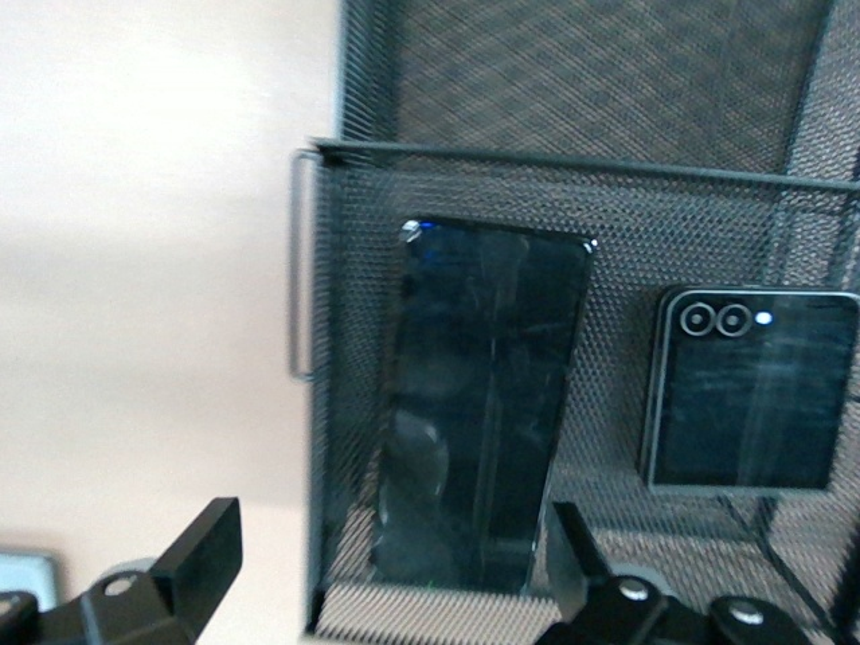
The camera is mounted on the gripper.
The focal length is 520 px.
(1) Which direction, left or right, would a camera pan that heads away from the black flip phone at (x=753, y=390)?
Solution: left
(2) Which way should the black flip phone at (x=753, y=390) be pushed to move it toward the nearest side edge of the photo, left or right?
Solution: right
